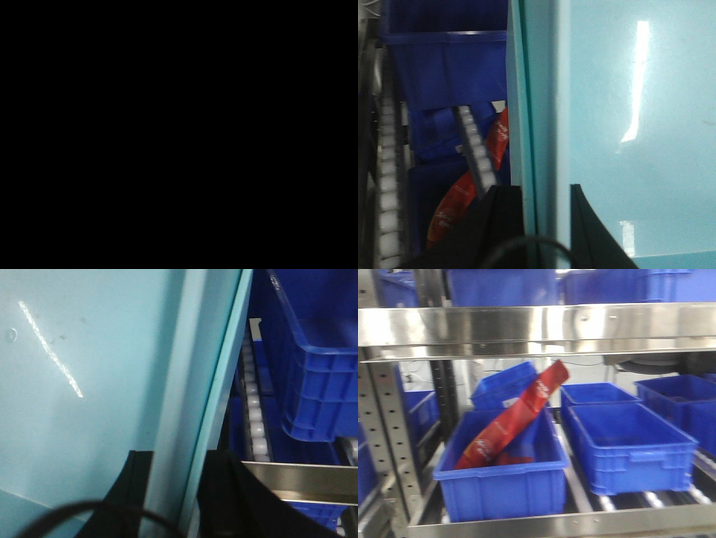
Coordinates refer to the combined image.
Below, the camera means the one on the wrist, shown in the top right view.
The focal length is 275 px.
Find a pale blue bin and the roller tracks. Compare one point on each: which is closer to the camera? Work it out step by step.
Pale blue bin: pixel (626, 112), depth: about 18.0 cm
Roller tracks: pixel (476, 152), depth: about 53.7 cm
Comparison: 18.0 < 53.7
Closer: pale blue bin
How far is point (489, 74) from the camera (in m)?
0.575
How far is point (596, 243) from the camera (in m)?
0.073
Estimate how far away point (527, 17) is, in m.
0.112
